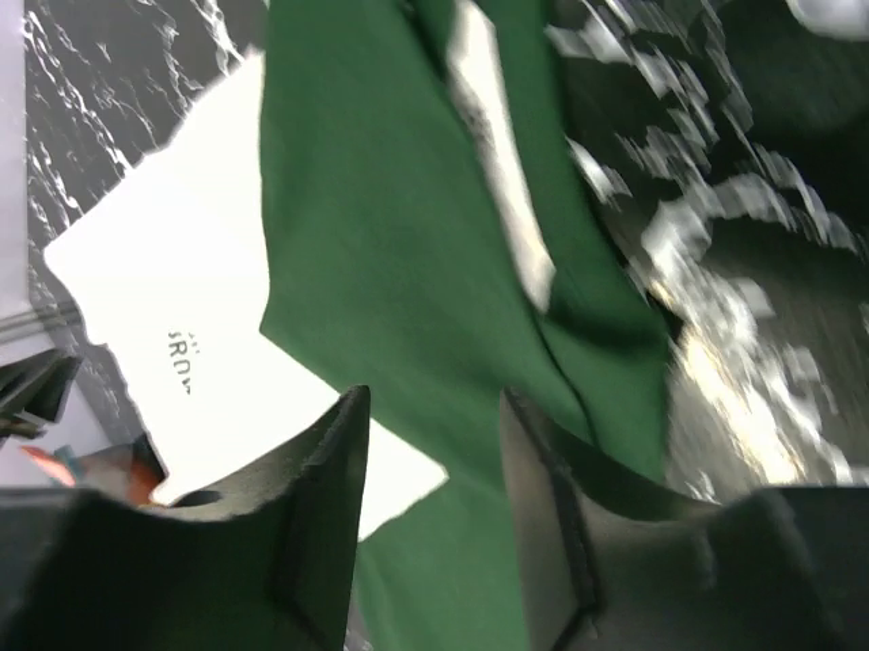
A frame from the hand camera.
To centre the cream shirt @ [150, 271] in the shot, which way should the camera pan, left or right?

Left.

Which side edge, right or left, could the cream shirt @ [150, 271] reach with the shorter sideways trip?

Left.

